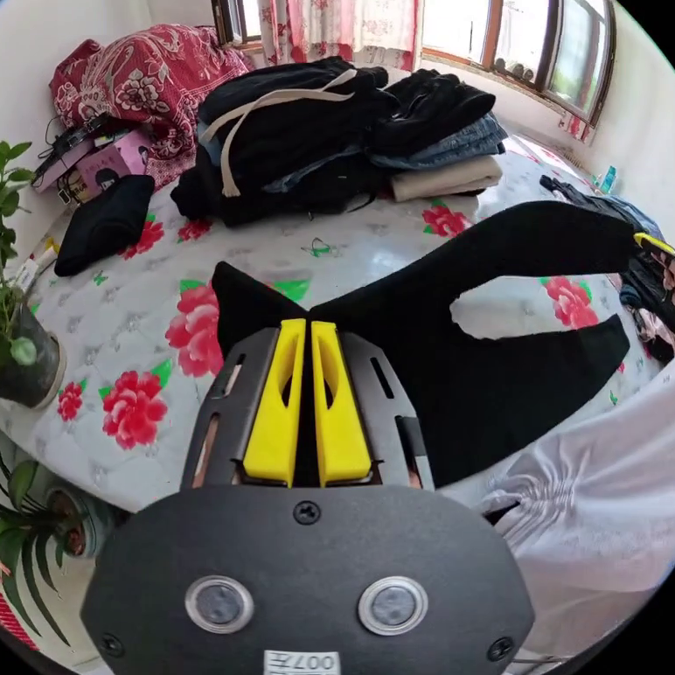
**Give me the range from the camera to pixel (459, 383).
[a] 16.3 inches
[b] 9.4 inches**
[a] 16.3 inches

**Give me the range from the camera to pixel (479, 458).
[a] 13.7 inches
[b] 8.1 inches**
[a] 13.7 inches

**Give me the range from the camera to pixel (486, 305).
[a] 56.7 inches
[b] 19.9 inches
[c] 33.6 inches
[d] 95.8 inches**
[b] 19.9 inches

**Give me the range from the camera to pixel (187, 393).
[a] 21.1 inches
[b] 43.0 inches
[c] 30.1 inches
[d] 14.8 inches**
[d] 14.8 inches

**Give me the range from the camera to pixel (528, 359).
[a] 17.0 inches
[b] 11.2 inches**
[a] 17.0 inches

**Give me the range from the camera to pixel (407, 202).
[a] 13.1 inches
[b] 3.3 inches
[c] 26.0 inches
[d] 6.5 inches**
[c] 26.0 inches

**What's the camera depth reading for pixel (315, 295)?
[a] 18.9 inches
[b] 30.3 inches
[c] 48.6 inches
[d] 78.0 inches**
[a] 18.9 inches

